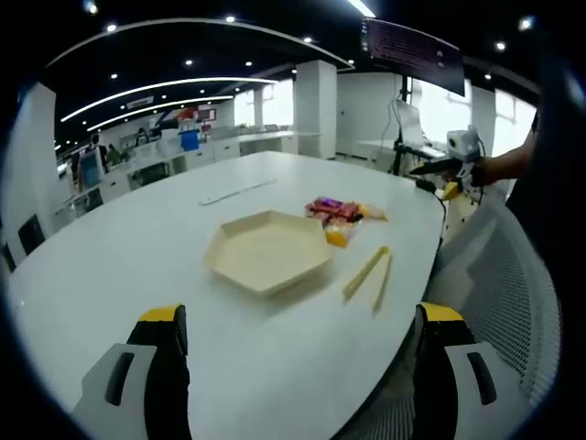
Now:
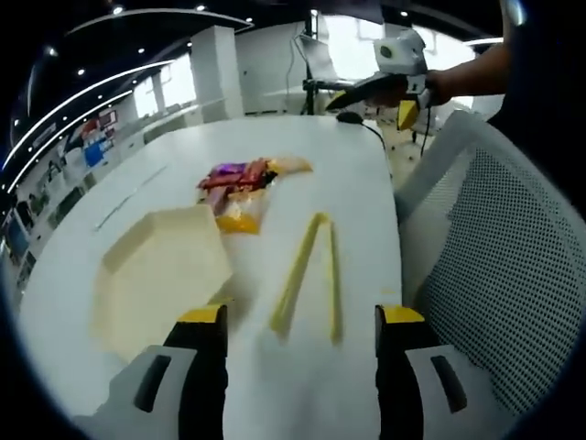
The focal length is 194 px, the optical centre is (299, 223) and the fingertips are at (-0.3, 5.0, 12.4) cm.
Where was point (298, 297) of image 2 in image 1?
[359, 286]
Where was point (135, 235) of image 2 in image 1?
[254, 221]
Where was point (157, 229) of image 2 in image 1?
[271, 223]
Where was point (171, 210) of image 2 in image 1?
[290, 215]
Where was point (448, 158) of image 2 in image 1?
[477, 228]
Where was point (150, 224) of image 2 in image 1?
[267, 218]
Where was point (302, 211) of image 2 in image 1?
[374, 243]
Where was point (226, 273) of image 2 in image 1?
[326, 257]
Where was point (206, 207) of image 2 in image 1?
[317, 221]
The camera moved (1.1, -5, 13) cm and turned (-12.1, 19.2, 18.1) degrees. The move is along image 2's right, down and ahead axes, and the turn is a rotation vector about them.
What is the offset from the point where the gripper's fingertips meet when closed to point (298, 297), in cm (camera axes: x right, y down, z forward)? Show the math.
In image 1: (359, 286)
Lens distortion: small
Corrected for the turn = (359, 286) rotated by (12.1, -19.2, -18.1) degrees = (301, 231)
Disparity in y = 231 - 297 = -66 px
Pixels from centre = 231 - 223 = 8 px
Depth = (focal length * move down - pixels from centre * move ahead) / disparity = (194 * (-5) - 8 * 13) / (-66) = (-970 - 104) / (-66) = -1074 / (-66) = 16.3 cm
Right of the camera ~ -0.1 cm
Down from the camera ~ 6.5 cm
From the fingertips = (right, down, depth) - fingertips = (-0.1, 6.5, 16.3) - (-0.3, 5.0, 12.4) = (0.2, 1.5, 3.9) cm
Would closing now pinch that exact spot? no
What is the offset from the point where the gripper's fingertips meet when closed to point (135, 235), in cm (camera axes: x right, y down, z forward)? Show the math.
In image 1: (254, 221)
Lens distortion: too large to triangulate
Estimated depth ~ 20.6 cm
Right of the camera ~ -23.7 cm
Down from the camera ~ 1.7 cm
From the fingertips = (right, down, depth) - fingertips = (-23.7, 1.7, 20.6) - (-0.3, 5.0, 12.4) = (-23.4, -3.3, 8.2) cm
Would closing now pinch that exact spot? no
